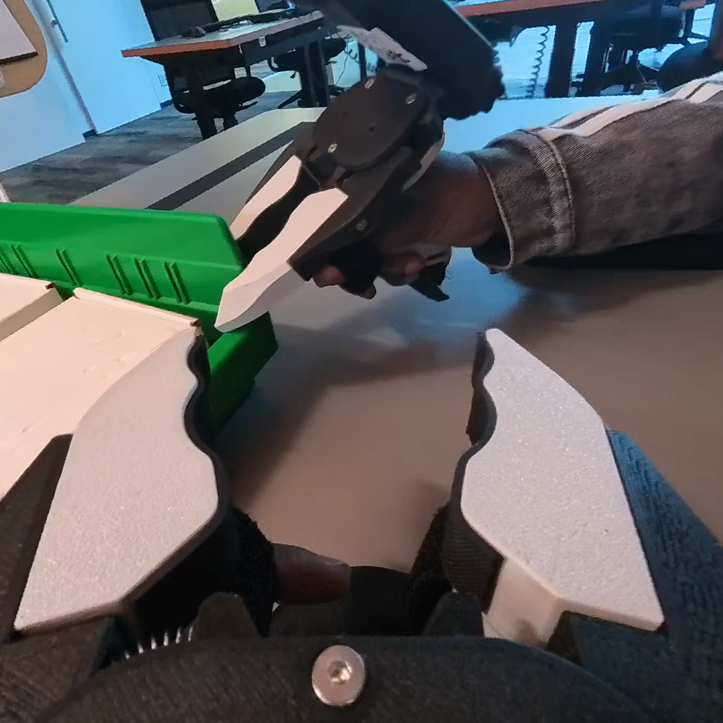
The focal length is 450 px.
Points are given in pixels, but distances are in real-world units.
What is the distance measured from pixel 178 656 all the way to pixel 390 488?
166mm

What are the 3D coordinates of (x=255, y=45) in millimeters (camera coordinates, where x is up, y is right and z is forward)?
(1613, -551, 2305)

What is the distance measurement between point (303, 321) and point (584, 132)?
0.205m

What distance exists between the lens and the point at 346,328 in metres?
0.310

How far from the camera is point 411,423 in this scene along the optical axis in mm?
238

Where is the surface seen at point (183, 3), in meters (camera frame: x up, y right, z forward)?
(2.203, -1.107, 2.760)

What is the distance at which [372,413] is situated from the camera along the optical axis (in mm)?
246

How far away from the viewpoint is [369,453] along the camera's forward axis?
0.227 metres

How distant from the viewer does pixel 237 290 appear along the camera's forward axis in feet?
0.715

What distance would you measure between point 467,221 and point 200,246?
0.145 metres

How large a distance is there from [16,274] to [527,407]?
1.177 ft

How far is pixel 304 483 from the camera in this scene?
0.715ft

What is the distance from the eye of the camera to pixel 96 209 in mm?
251

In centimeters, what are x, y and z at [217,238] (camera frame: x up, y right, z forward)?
(6.1, -7.3, 22.5)

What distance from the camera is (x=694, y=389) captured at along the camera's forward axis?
0.235m

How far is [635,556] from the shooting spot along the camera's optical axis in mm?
67
